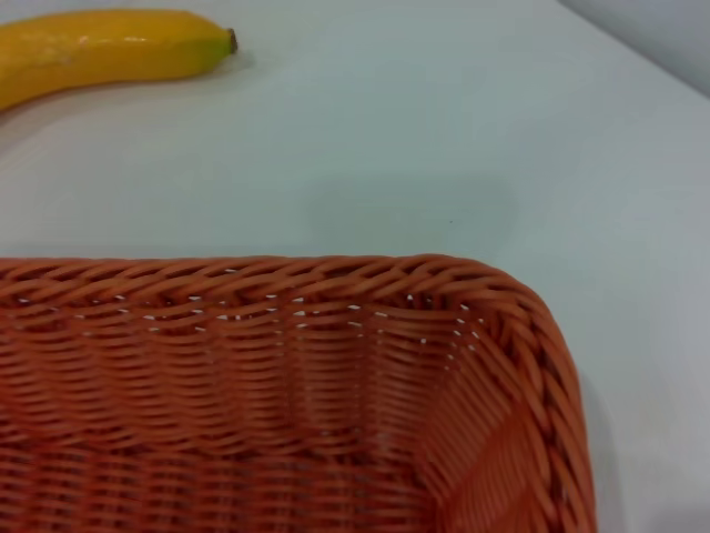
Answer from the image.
banana pixel = 100,50
